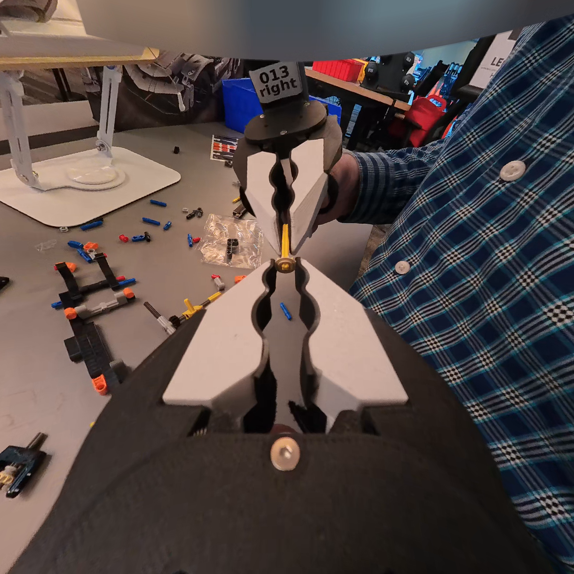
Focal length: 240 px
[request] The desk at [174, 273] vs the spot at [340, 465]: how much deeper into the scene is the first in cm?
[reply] 24.7 cm
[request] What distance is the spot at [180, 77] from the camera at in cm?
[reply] 55.5 cm
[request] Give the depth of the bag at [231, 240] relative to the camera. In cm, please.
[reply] 34.2 cm
